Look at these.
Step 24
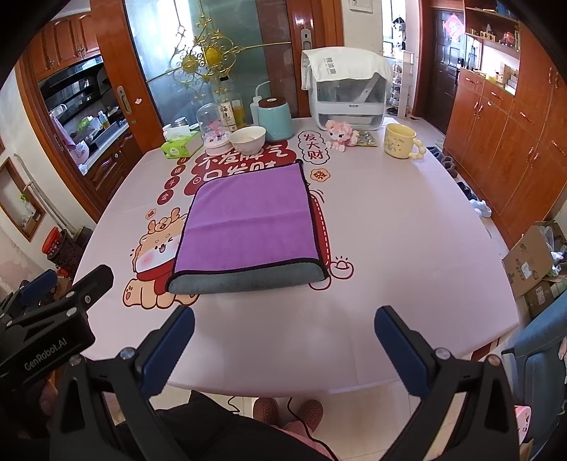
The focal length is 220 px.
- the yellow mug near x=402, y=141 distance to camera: 0.493 metres
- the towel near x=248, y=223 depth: 0.448 metres
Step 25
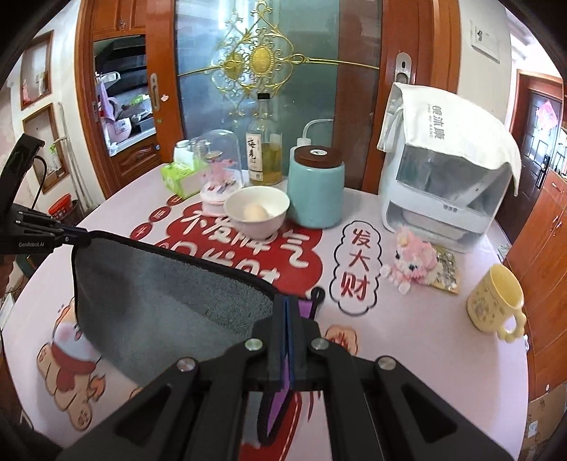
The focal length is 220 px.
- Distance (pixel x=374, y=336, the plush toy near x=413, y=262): 0.120 metres
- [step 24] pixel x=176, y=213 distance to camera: 0.506 metres
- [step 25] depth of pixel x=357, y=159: 0.518 metres
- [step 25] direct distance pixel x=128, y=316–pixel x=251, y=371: 0.230 metres
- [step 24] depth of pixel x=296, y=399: 0.816 metres
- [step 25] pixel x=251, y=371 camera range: 0.068 metres
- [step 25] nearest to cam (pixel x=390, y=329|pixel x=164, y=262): pixel x=164, y=262
